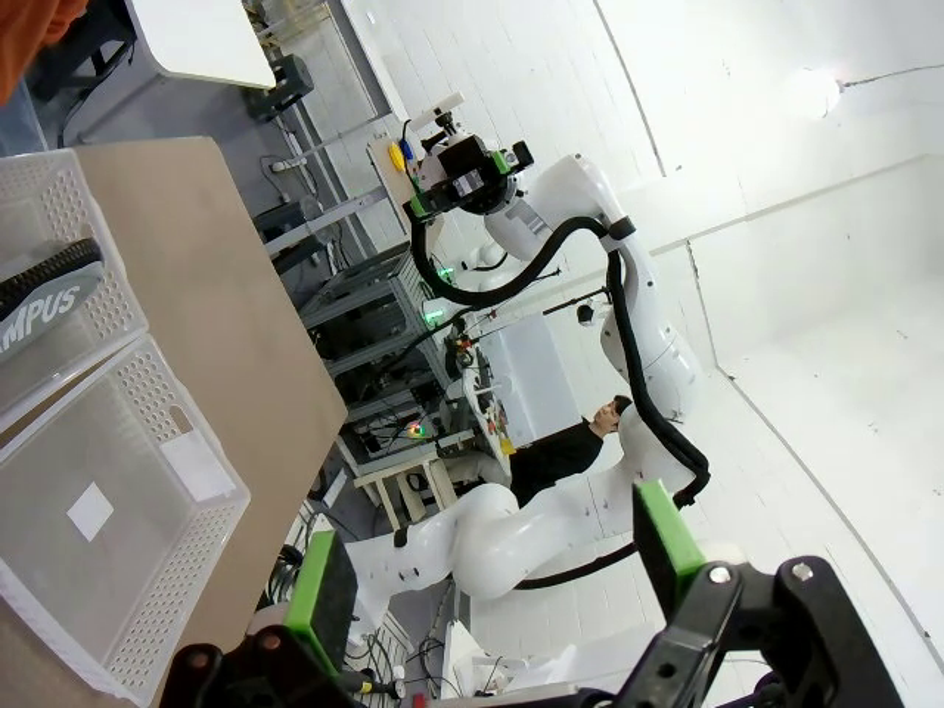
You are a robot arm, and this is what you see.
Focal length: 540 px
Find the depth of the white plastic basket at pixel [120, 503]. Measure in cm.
From the look of it, the white plastic basket at pixel [120, 503] is 43.5 cm from the camera.
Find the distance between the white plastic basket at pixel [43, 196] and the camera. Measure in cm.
The image puts the white plastic basket at pixel [43, 196] at a depth of 40.8 cm.
